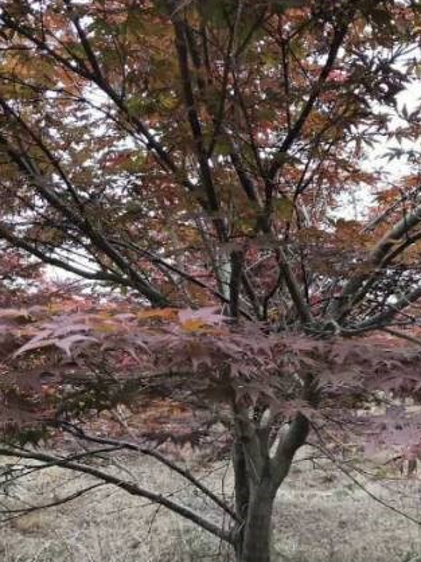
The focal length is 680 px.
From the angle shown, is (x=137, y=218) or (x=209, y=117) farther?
(x=137, y=218)

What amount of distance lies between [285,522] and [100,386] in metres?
5.56

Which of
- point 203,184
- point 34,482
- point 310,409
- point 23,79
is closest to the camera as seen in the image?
point 310,409

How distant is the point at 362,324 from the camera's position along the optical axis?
2.24 meters

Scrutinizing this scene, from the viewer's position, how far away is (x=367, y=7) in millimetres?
1762

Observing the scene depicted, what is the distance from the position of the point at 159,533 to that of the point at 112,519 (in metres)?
0.80

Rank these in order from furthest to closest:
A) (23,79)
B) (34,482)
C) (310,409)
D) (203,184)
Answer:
(34,482), (23,79), (203,184), (310,409)

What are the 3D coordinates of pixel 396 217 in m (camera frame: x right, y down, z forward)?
(0.83, -0.28, 3.02)

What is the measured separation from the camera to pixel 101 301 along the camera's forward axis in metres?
2.28

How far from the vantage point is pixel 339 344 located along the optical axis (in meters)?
1.78

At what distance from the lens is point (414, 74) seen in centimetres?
220

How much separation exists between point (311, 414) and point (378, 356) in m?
0.27

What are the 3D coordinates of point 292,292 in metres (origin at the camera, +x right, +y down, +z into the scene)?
(0.26, 0.04, 2.16)

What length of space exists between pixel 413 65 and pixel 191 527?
5.37 metres

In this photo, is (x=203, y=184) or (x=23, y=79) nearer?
(x=203, y=184)

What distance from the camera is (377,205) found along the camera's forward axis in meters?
3.23

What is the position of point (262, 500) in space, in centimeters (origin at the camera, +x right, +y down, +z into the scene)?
(19, 78, 234)

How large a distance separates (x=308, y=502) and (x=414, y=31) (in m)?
6.72

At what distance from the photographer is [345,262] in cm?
231

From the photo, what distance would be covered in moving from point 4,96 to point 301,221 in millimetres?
1114

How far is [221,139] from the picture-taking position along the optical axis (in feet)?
6.38

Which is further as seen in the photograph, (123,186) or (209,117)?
(123,186)

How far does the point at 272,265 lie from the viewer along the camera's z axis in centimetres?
278
